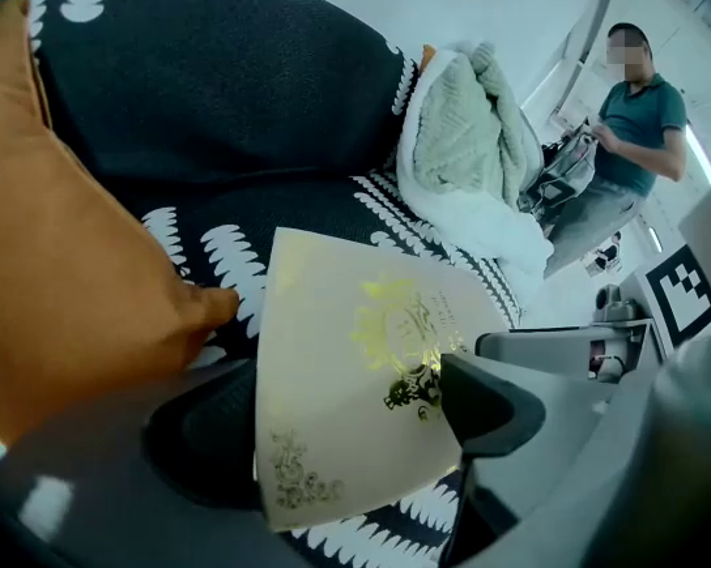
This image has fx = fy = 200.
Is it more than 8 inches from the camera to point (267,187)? Yep
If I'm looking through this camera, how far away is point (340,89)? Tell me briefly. The distance from the camera to point (340,89) is 0.226 metres.
